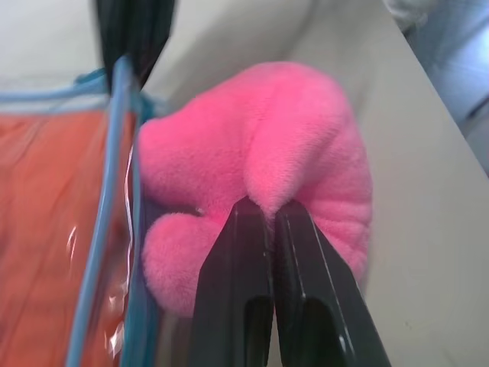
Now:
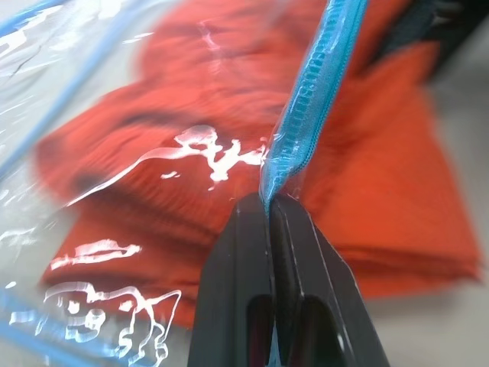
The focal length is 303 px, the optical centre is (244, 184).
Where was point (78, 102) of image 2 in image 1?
out of view
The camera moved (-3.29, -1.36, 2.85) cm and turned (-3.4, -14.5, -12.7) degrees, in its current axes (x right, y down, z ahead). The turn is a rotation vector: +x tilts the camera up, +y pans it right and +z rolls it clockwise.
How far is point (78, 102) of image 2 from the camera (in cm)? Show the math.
Same point in image 1: out of view, so can't triangulate
Depth by eye ≈ 19.9 cm
